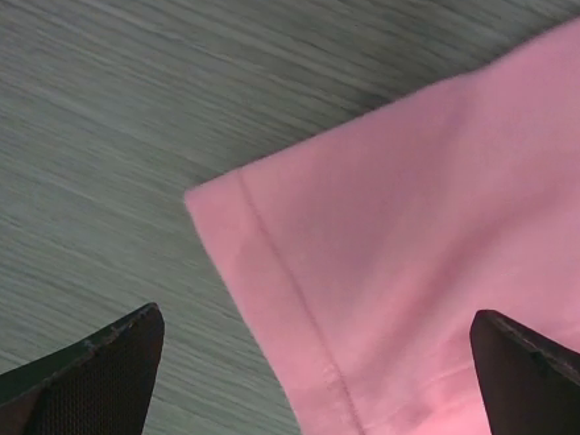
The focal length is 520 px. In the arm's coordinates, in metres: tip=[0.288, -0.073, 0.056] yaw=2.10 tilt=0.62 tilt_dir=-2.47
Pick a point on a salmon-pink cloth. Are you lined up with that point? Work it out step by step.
Salmon-pink cloth: at (562, 187)
Going straight down, the gripper lands at: (335, 274)
Gap right in the picture ≈ 0.077 m
Gap up in the picture ≈ 0.034 m
Picture right, in the arm's axes = (cos(yaw), sin(yaw)) = (cos(2.10), sin(2.10)) = (-0.505, 0.863)
Picture up, in the arm's axes = (-sin(yaw), cos(yaw)) = (-0.863, -0.505)
Move = gap right · picture right + gap up · picture up = 0.077 · (-0.505, 0.863) + 0.034 · (-0.863, -0.505) = (-0.068, 0.049) m
Target = tip + move = (0.288, -0.073) + (-0.068, 0.049) = (0.220, -0.024) m
Distance to move = √((-0.068)² + 0.049²) = 0.084 m
Lined up (within 0.02 m)? 0.084 ≥ 0.02, so no
